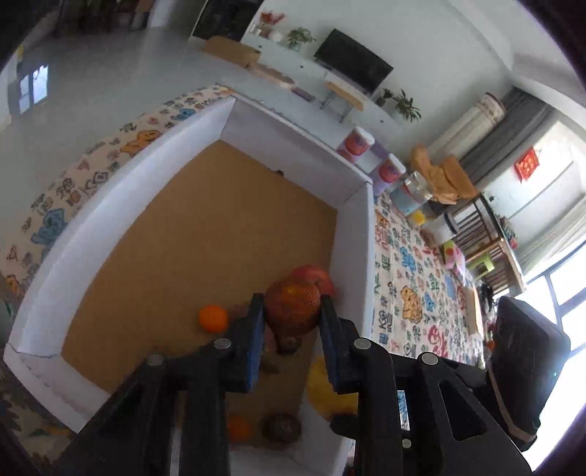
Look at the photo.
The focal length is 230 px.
Q1. What distance is point column 123, row 131 from the camera at? Give it in cm. Round it.
A1. 30 centimeters.

Q2. From the camera's viewpoint, is point column 415, row 293 closer in than the speckled red-orange fruit at column 293, row 307?
A2. No.

Q3. How far from the camera would you say point column 391, row 310 is? Give it in cm. Round it.
A3. 41 centimeters.

Q4. How far is point column 237, row 374 from me, looking through this camera? Give it in cm. Round it.
A4. 7 centimeters.

Q5. How far is it from the speckled red-orange fruit at column 293, row 307 over to point column 391, row 310? Give it in cm. Round it.
A5. 39 centimeters.

